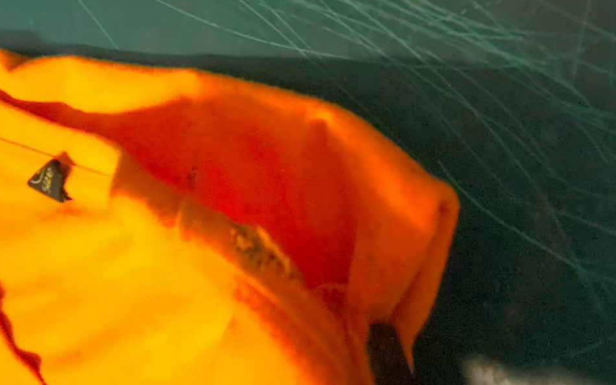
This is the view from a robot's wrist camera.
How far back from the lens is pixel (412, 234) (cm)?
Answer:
Close to 9.8 centimetres.
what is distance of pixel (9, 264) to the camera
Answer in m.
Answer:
Looks like 0.167 metres.
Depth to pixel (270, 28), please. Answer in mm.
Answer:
Maybe 121 millimetres.
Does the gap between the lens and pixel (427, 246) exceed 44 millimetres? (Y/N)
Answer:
Y.
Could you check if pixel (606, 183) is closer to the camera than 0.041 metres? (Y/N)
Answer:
N.
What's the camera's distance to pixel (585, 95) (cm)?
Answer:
I'd estimate 9.3 centimetres.
